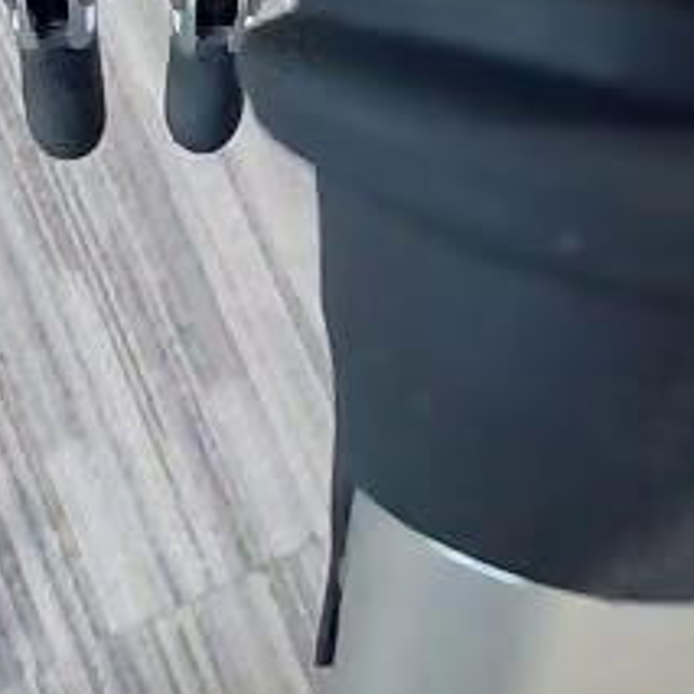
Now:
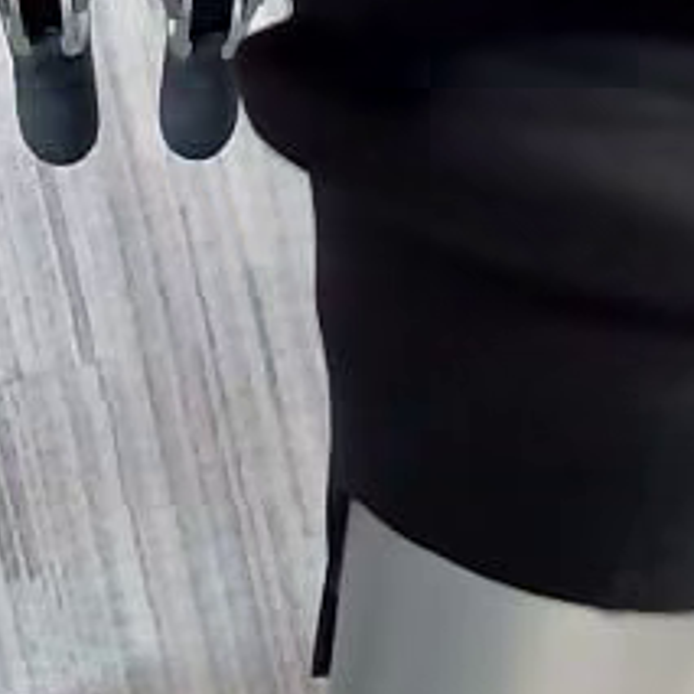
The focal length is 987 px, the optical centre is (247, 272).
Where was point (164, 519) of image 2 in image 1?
hidden
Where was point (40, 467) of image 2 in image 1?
hidden
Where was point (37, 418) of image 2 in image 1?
hidden
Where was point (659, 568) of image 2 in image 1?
on the gripper
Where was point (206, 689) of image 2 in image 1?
out of view
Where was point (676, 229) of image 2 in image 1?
on the gripper
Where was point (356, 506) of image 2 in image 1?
on the gripper
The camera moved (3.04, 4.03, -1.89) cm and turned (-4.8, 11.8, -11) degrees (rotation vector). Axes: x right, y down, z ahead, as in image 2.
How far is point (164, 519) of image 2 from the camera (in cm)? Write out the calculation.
Match in image 1: hidden, so can't triangulate
Depth ≈ 64.9 cm
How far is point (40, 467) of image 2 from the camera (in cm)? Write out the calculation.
Match in image 1: hidden, so can't triangulate
Depth ≈ 60.7 cm
